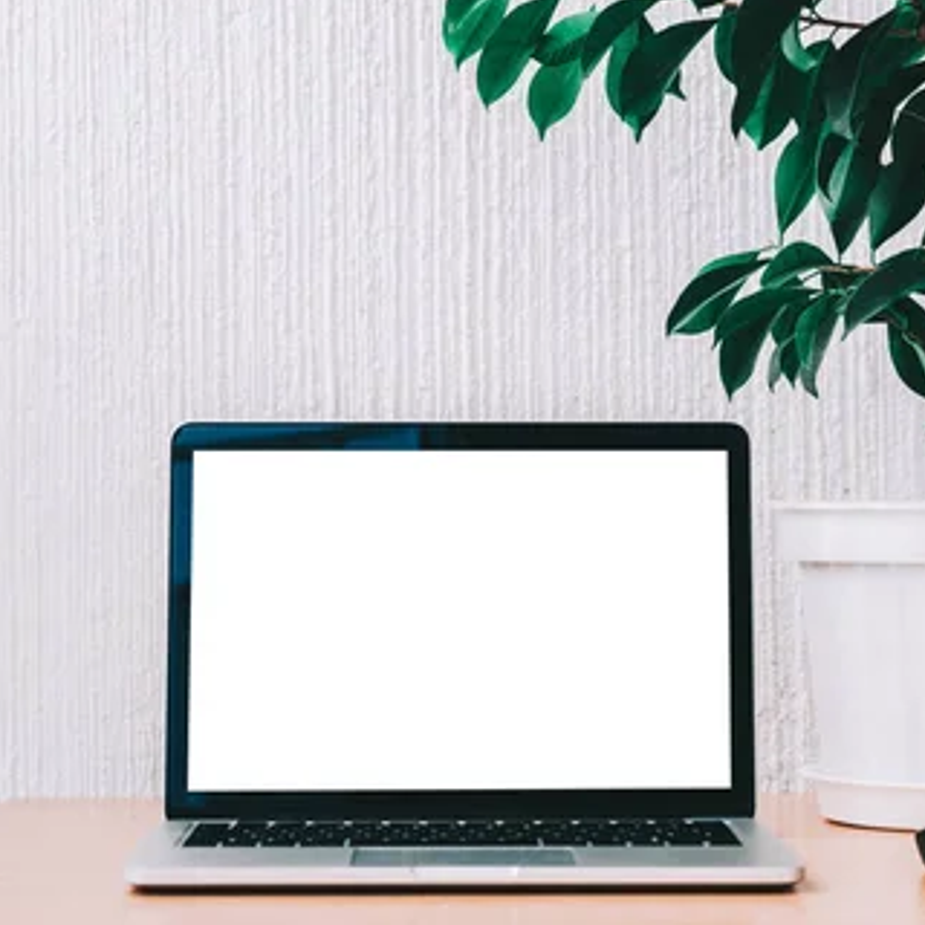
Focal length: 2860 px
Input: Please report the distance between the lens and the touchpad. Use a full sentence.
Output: Judging by eye, the touchpad is 1.42 meters from the camera.
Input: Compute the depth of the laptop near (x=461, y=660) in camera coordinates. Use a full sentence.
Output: From where the picture was taken, the laptop near (x=461, y=660) is about 1.54 meters away.
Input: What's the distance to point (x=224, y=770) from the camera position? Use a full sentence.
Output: The distance between the lens and point (x=224, y=770) is 1.53 meters.
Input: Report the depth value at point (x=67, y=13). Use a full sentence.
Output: Point (x=67, y=13) sits 1.71 meters from the camera.
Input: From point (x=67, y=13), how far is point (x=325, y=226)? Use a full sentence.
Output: From point (x=67, y=13) to point (x=325, y=226) it is 0.20 meters.
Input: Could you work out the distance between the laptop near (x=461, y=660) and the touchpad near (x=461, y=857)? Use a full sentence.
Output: In the real scene, the laptop near (x=461, y=660) and the touchpad near (x=461, y=857) are separated by 0.15 meters, point to point.
